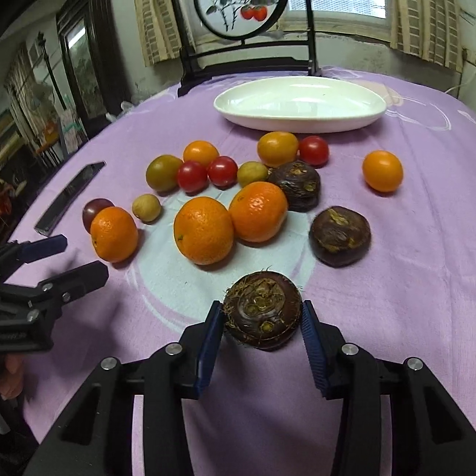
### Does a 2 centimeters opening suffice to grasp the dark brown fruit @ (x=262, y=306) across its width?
no

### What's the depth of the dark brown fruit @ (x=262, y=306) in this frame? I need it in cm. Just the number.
10.8

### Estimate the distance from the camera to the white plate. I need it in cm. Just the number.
29.9

